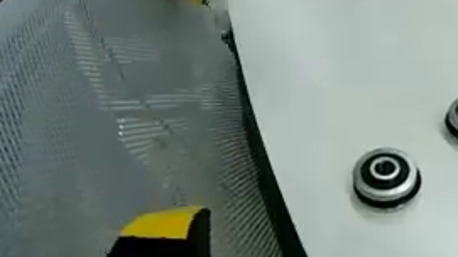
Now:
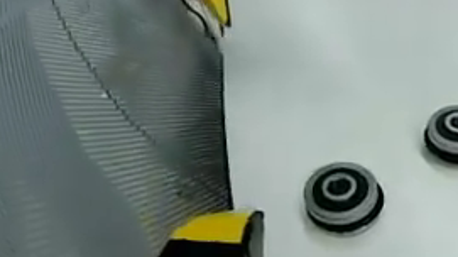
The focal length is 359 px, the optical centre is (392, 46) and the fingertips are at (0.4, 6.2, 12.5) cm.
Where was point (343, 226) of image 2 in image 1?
[387, 203]
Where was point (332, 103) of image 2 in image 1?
[357, 95]
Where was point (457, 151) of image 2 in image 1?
out of view
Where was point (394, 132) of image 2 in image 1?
[417, 120]
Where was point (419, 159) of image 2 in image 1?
[441, 140]
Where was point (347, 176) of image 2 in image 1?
[391, 159]
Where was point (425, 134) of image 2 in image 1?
[446, 119]
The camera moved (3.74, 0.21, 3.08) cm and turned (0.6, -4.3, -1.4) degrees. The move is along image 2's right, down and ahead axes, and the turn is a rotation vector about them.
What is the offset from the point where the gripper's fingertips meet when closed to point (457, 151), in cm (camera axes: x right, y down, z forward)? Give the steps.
Match in image 1: out of view, so can't triangulate
Estimated depth ≈ 21.0 cm
Right of the camera ≈ 4.0 cm
Down from the camera ≈ 6.4 cm
From the fingertips = (right, down, depth) - fingertips = (4.0, 6.4, 21.0) - (0.4, 6.2, 12.5) = (3.6, 0.2, 8.5) cm
Between the fingers? no
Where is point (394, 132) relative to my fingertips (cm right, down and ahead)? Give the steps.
Match in image 1: (417, 120)
Lens distortion: small
With the camera's turn undone = (417, 120) rotated by (-0.6, 4.3, 1.4) degrees = (442, 125)
Shift in x = 442 - 394 = 48 px
Pixels from centre = 442 - 392 = 50 px
Depth = (focal length * move right - pixels from centre * move ahead) / shift = (359 * 3.74 - 50 * 3.08) / 48 = (1342.66 - 154) / 48 = 1188.66 / 48 = 24.8 cm
Right of the camera ≈ 0.2 cm
Down from the camera ≈ 6.1 cm
From the fingertips = (right, down, depth) - fingertips = (0.2, 6.1, 24.8) - (0.4, 6.2, 12.5) = (-0.2, -0.1, 12.3) cm
Between the fingers? no
